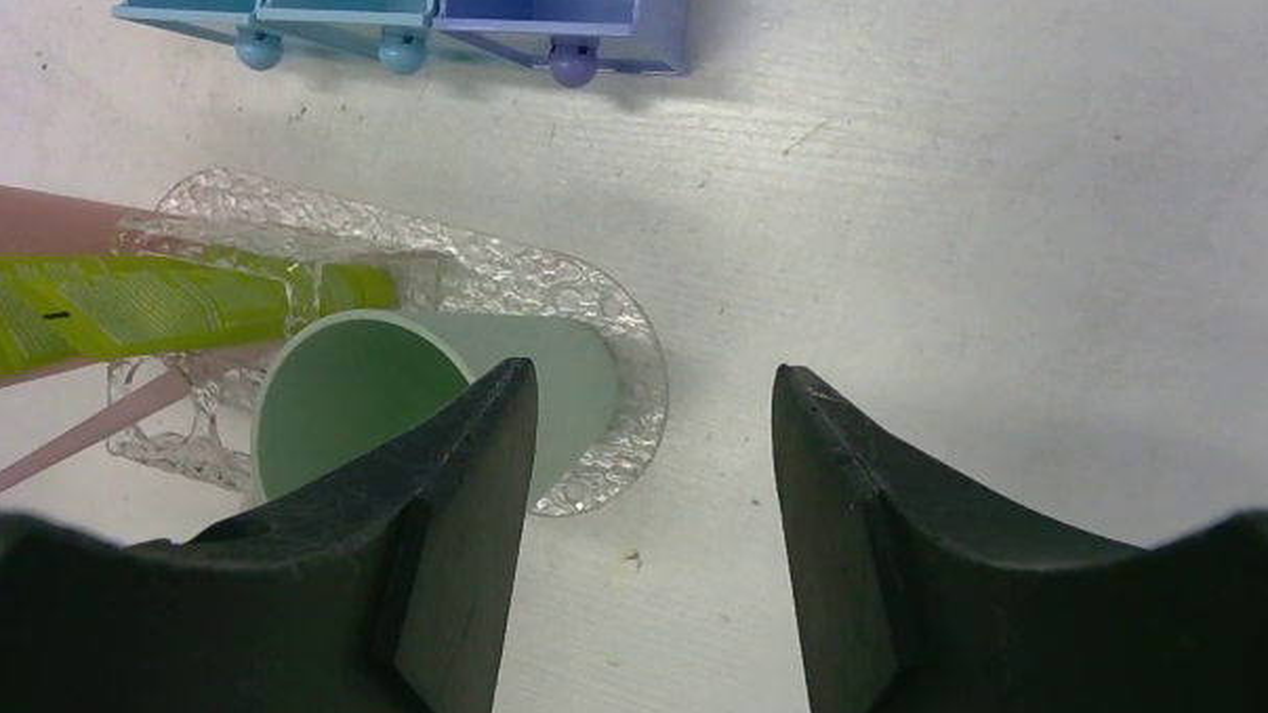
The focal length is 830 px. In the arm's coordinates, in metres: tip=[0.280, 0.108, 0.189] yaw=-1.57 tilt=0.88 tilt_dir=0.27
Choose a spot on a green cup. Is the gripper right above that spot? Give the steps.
Green cup: pixel (364, 375)
Where the gripper would land: (801, 310)
Gap right in the picture ≈ -0.134 m
Gap up in the picture ≈ -0.019 m
Picture right, in the arm's axes = (cos(yaw), sin(yaw)) = (cos(-1.57), sin(-1.57)) = (0.001, -1.000)
Picture up, in the arm's axes = (-sin(yaw), cos(yaw)) = (1.000, 0.001)
Move = gap right × picture right + gap up × picture up = -0.134 × (0.001, -1.000) + (-0.019) × (1.000, 0.001) = (-0.019, 0.134) m
New position = tip + move = (0.280, 0.108) + (-0.019, 0.134) = (0.261, 0.242) m
Distance to move = √((-0.019)² + 0.134²) = 0.135 m
Lined up (within 0.02 m)? 0.135 ≥ 0.02, so no
